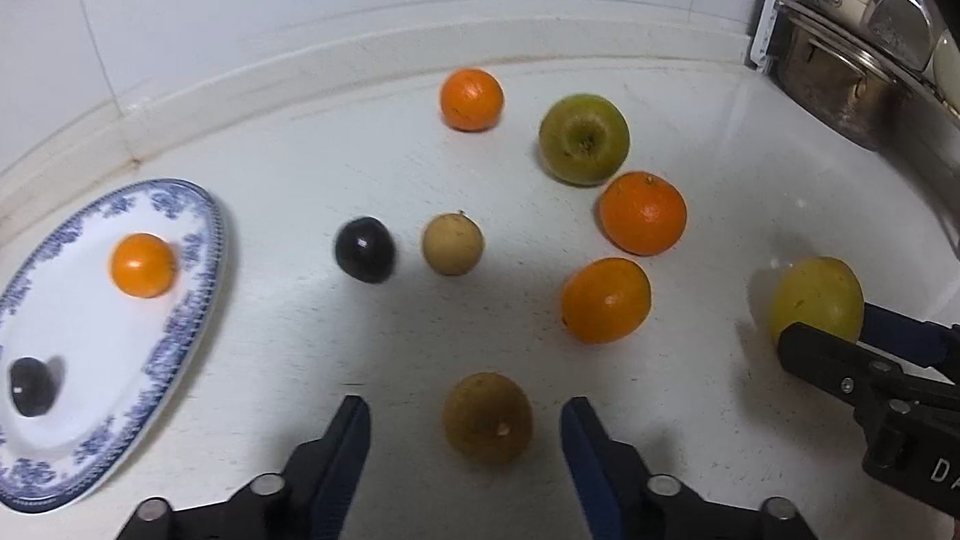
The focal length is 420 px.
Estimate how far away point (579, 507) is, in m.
0.12
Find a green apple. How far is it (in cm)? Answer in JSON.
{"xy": [585, 132], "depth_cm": 18.9}
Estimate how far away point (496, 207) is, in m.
0.21
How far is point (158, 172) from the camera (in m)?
0.25
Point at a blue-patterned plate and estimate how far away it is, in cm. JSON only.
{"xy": [120, 351], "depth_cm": 14.6}
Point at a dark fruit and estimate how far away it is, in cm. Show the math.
Location: (365, 252)
Opposite edges: (365, 217), (365, 282)
Apparent size = 282 − 217 = 65 px
Actual size ≈ 2.6 cm
Depth = focal length × actual size ÷ apparent size = 420 × 2.6 ÷ 65 = 16.8 cm
